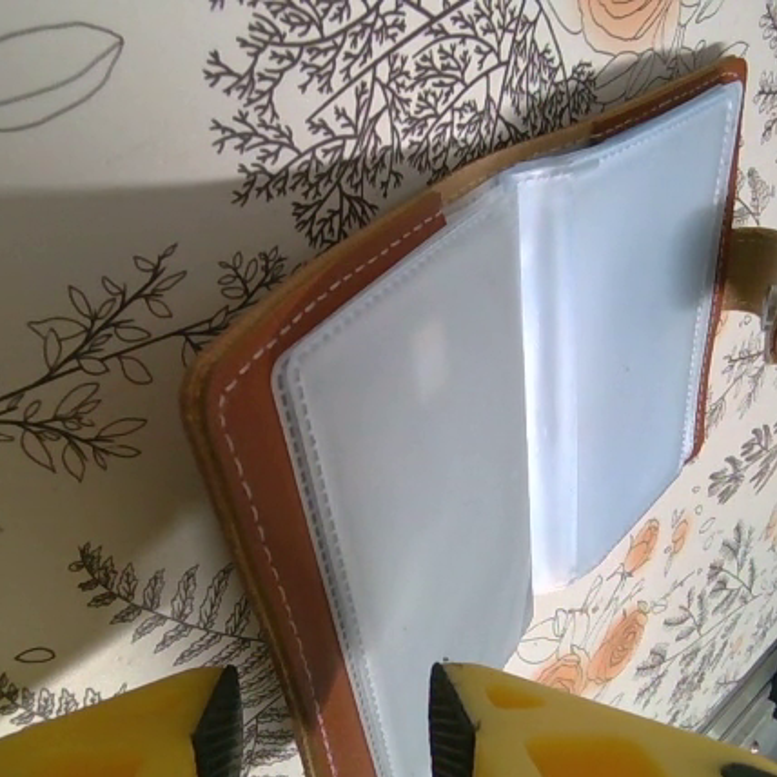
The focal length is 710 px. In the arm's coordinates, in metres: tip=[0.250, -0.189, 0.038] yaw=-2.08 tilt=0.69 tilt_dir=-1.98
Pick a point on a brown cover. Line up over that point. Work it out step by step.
Brown cover: pixel (229, 403)
Spot straight below the gripper: (301, 666)
Gap right in the image ≈ -0.009 m
Gap up in the image ≈ 0.042 m
Image right, in the arm's axes = (cos(yaw), sin(yaw)) = (cos(-2.08), sin(-2.08)) = (-0.487, -0.873)
Image up, in the arm's axes = (-sin(yaw), cos(yaw)) = (0.873, -0.487)
Move = gap right × image right + gap up × image up = -0.009 × (-0.487, -0.873) + 0.042 × (0.873, -0.487) = (0.041, -0.013) m
New position = tip + move = (0.250, -0.189) + (0.041, -0.013) = (0.291, -0.202) m
Length of the move = √(0.041² + (-0.013)²) = 0.043 m
Lined up before the move (within 0.02 m)? 0.043 ≥ 0.02, so no
